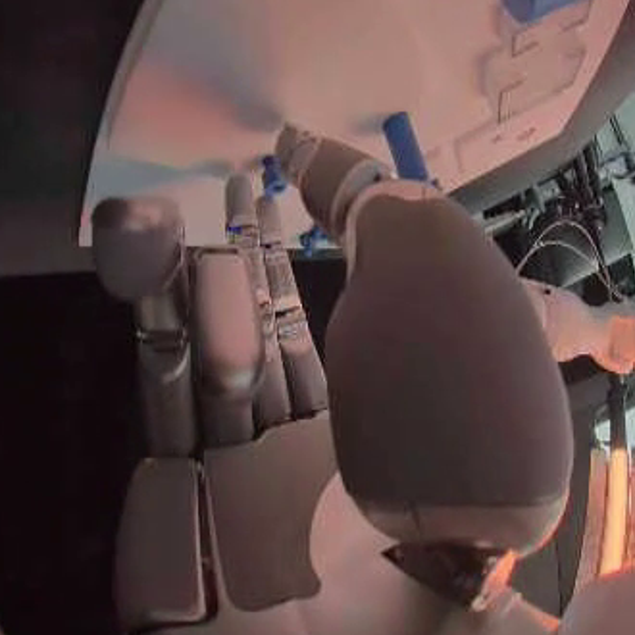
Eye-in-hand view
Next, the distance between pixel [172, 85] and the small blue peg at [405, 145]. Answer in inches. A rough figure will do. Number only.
4
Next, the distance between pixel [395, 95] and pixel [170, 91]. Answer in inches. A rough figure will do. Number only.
5
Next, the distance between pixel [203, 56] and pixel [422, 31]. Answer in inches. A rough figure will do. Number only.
4
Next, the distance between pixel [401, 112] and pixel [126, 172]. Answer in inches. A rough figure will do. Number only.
6
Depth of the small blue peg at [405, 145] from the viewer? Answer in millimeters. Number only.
117
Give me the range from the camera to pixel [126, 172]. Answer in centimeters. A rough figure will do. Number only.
11
